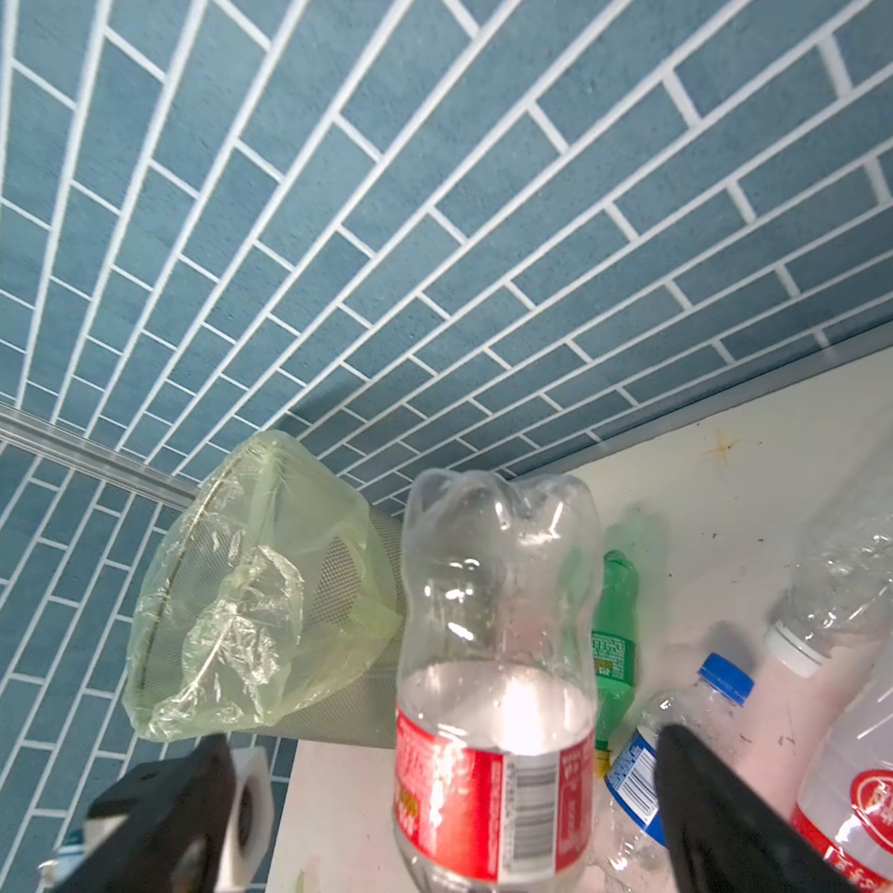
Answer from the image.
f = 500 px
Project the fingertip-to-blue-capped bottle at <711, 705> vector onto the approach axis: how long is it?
0.190 metres

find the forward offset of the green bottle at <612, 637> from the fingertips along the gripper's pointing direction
0.231 metres

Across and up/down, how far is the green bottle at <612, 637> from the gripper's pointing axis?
right: 0.138 metres and down: 0.198 metres

